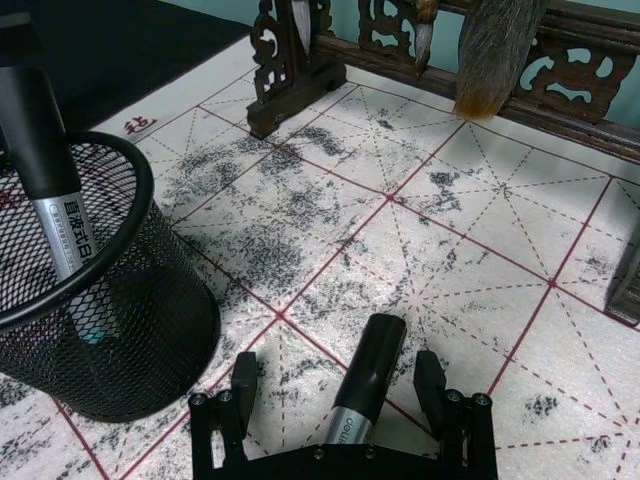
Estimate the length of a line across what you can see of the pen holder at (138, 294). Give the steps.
Physical size: about 12.3 cm
Edges: (109, 135), (109, 421)
Size in pixels = 421 - 135 = 286 px
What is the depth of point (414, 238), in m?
0.225
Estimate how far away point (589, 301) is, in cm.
19.2
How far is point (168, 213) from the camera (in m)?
0.255
